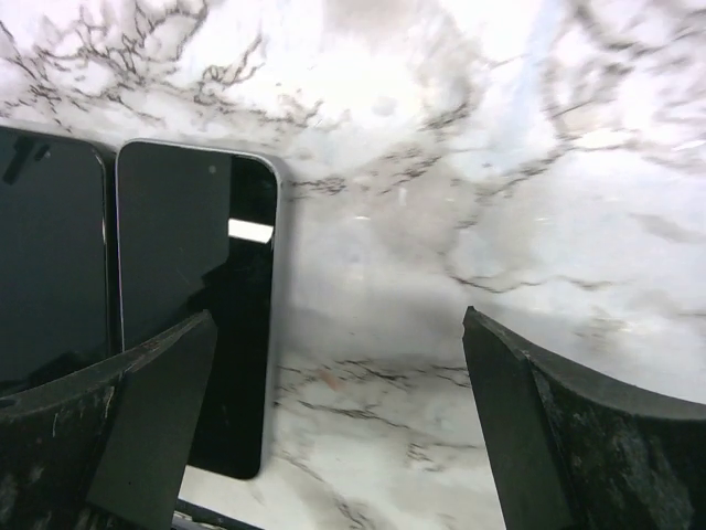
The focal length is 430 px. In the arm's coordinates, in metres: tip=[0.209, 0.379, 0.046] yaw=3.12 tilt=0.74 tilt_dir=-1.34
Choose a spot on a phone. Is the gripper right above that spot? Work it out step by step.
Phone: pixel (60, 322)
Where the gripper would land: (355, 305)
Offset right in the image ≈ -0.137 m
Offset up in the image ≈ -0.012 m
Image right, in the arm's axes = (cos(yaw), sin(yaw)) = (cos(3.12), sin(3.12)) = (-1.000, 0.022)
Image up, in the arm's axes = (-sin(yaw), cos(yaw)) = (-0.022, -1.000)
Move = offset right * image right + offset up * image up = -0.137 * (-1.000, 0.022) + (-0.012) * (-0.022, -1.000) = (0.137, 0.009) m
New position = tip + move = (0.209, 0.379) + (0.137, 0.009) = (0.346, 0.388) m
Distance to move = sqrt(0.137^2 + 0.009^2) = 0.137 m
Lined up (within 0.02 m)? 0.137 >= 0.02, so no
